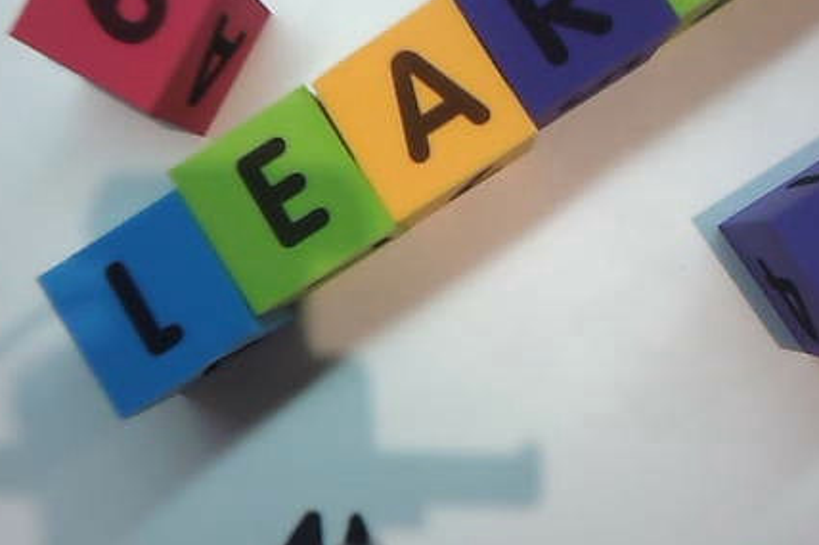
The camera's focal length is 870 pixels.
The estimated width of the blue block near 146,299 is 49 millimetres.
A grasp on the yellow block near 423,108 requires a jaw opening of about 48 millimetres.
